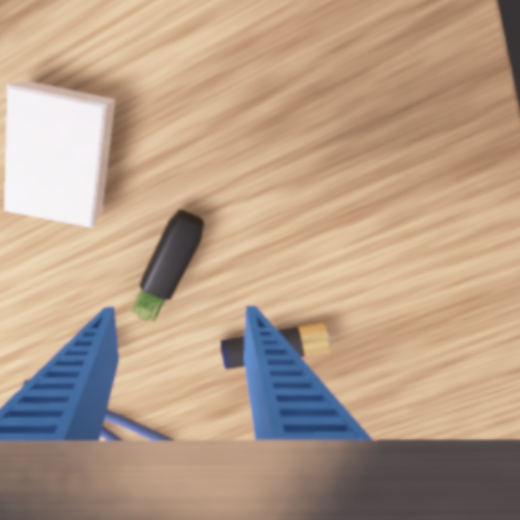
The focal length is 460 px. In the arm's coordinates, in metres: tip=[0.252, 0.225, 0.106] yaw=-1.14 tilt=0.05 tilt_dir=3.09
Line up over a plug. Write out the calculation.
Plug: pixel (168, 263)
Going straight down, the gripper lands at: (190, 241)
Offset right in the picture ≈ -0.009 m
Offset up in the picture ≈ -0.011 m
Picture right, in the arm's axes = (cos(yaw), sin(yaw)) = (cos(-1.14), sin(-1.14)) = (0.418, -0.909)
Picture up, in the arm's axes = (-sin(yaw), cos(yaw)) = (0.909, 0.418)
Move = offset right * picture right + offset up * picture up = -0.009 * (0.418, -0.909) + (-0.011) * (0.909, 0.418) = (-0.014, 0.004) m
Goal = tip + move = (0.252, 0.225) + (-0.014, 0.004) = (0.238, 0.229) m
Length of the move = sqrt((-0.014)^2 + 0.004^2) = 0.015 m
Lined up before the move (within 0.02 m)? 0.015 < 0.02, so yes
